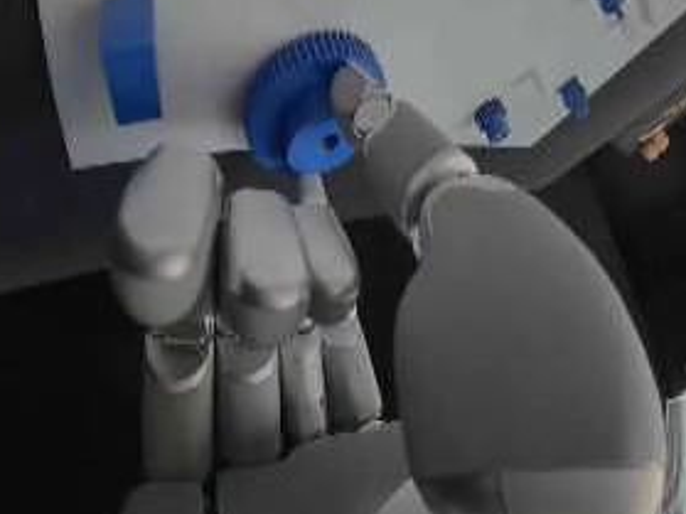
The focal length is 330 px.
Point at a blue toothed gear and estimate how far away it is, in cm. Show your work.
Pixel: (311, 104)
Endpoints: (278, 172), (336, 31)
Apparent size = √((336 - 278)² + (172 - 31)²) = 152 px
Real size ≈ 6.0 cm
Distance = focal length × real size / apparent size = 330 × 6.0 / 152 = 13.0 cm
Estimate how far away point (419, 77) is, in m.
0.158
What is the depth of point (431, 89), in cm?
17.3
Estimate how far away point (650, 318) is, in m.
2.125
